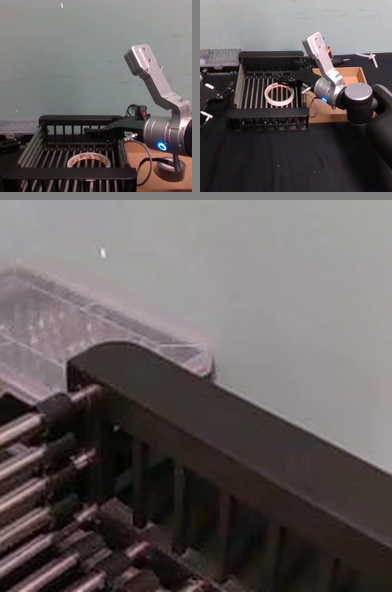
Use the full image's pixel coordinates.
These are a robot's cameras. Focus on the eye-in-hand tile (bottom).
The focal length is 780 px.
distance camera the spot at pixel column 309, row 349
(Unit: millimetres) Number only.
370
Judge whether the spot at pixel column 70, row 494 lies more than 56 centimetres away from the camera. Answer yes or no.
No
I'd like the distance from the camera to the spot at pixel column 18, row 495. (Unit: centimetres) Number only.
31.2
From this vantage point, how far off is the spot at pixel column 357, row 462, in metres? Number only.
0.267
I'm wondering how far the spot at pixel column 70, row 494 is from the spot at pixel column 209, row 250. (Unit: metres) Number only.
0.139
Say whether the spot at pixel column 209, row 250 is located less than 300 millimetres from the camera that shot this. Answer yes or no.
No
